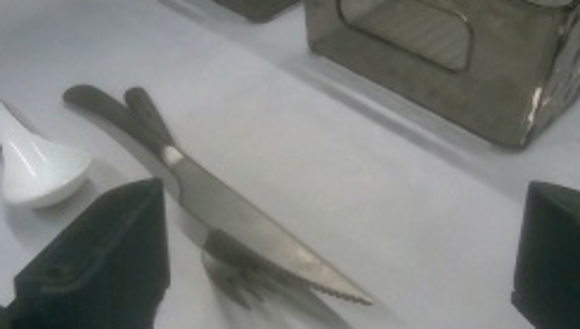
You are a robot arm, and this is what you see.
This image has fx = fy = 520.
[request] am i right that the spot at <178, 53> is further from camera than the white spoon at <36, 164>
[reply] Yes
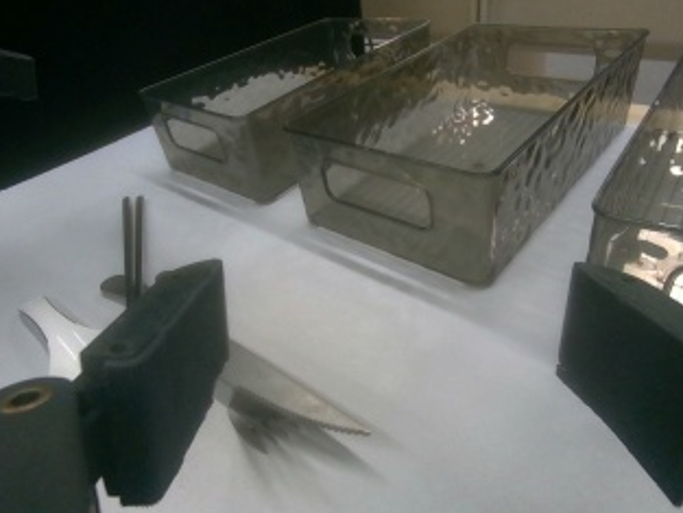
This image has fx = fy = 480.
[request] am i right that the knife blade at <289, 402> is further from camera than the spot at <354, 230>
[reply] No
